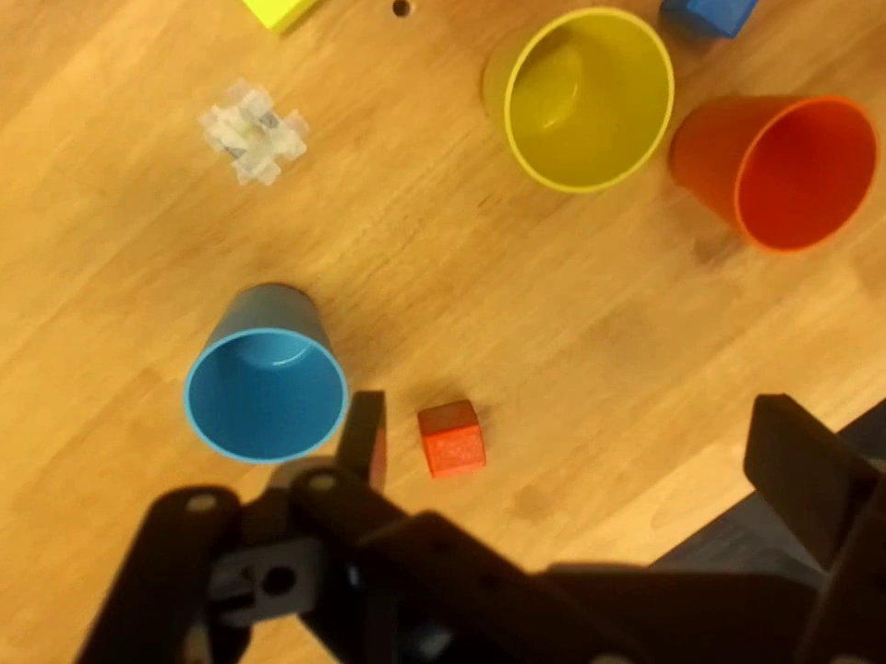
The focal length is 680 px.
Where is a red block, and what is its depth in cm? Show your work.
Location: (452, 442)
Edge pixels: (443, 405), (461, 473)
Span in pixels = √((461 − 443)² + (473 − 405)²) = 70 px
Actual span ≈ 4.6 cm
Distance from the camera = focal length × actual span / span in pixels = 680 × 4.6 / 70 = 44.7 cm
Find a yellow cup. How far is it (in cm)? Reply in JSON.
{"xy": [581, 105], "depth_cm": 36.6}
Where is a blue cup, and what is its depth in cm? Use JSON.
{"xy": [265, 397], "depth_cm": 38.6}
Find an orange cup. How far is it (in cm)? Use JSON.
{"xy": [807, 174], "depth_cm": 37.4}
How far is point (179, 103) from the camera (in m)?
0.34
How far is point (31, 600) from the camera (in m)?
0.46
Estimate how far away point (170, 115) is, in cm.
34.4
